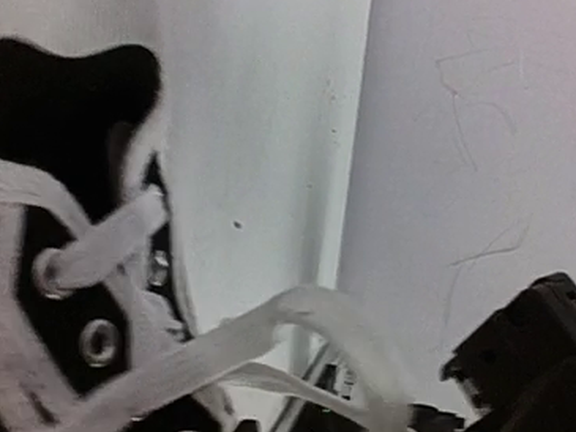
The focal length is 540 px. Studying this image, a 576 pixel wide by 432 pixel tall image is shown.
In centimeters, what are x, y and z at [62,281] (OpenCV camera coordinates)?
(-3.8, 1.1, 8.5)

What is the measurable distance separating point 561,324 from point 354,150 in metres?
0.509

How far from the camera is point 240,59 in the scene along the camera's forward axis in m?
0.268

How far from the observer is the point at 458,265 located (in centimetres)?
63.3

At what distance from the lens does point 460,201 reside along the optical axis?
2.025 ft

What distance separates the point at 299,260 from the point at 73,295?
36.6 centimetres

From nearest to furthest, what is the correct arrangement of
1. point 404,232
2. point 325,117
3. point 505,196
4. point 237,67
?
point 237,67
point 325,117
point 505,196
point 404,232

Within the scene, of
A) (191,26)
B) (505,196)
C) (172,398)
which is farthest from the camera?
(505,196)

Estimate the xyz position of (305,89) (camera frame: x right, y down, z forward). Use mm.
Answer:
(12, -93, 387)

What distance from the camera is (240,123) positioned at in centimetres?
28.2

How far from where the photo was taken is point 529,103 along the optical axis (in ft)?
1.887

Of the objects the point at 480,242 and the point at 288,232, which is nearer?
the point at 288,232

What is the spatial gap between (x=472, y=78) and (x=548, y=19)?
120 millimetres

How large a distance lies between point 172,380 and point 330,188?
435 mm

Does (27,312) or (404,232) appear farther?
(404,232)

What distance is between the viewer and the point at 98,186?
102 millimetres

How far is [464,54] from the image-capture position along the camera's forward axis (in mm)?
586

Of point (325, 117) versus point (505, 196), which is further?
point (505, 196)

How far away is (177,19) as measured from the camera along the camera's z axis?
0.201 meters

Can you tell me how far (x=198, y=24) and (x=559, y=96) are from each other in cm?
50.2

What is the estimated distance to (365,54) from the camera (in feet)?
2.022

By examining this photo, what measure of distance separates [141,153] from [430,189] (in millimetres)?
546

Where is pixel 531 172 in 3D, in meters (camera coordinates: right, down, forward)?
(0.287, -0.048, 0.589)
